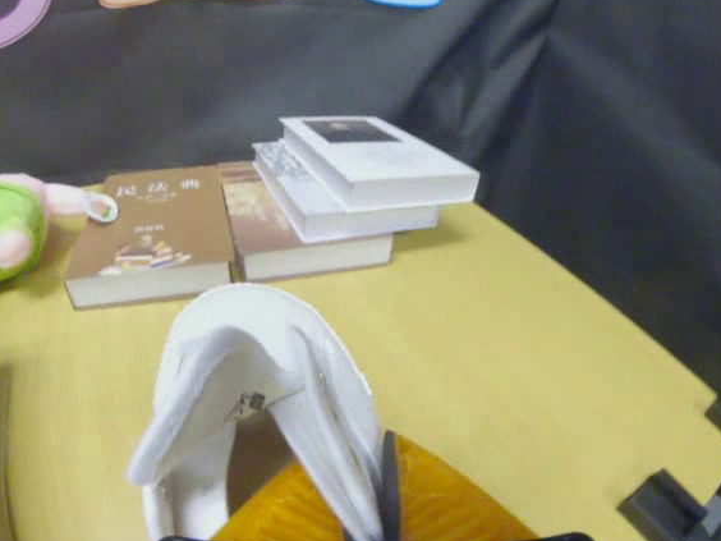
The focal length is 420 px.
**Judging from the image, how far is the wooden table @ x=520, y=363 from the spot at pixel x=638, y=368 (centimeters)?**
Looks like 13.9 centimeters.

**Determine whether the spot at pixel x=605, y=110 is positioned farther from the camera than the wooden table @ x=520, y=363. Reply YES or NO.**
YES

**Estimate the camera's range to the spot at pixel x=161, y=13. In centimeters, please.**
It's about 49.1 centimeters away.

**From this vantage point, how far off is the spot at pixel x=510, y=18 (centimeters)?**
About 67.1 centimeters from the camera.

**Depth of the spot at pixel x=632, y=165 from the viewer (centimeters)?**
63.9 centimeters or so.

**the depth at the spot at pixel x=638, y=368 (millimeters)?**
About 342 millimeters.

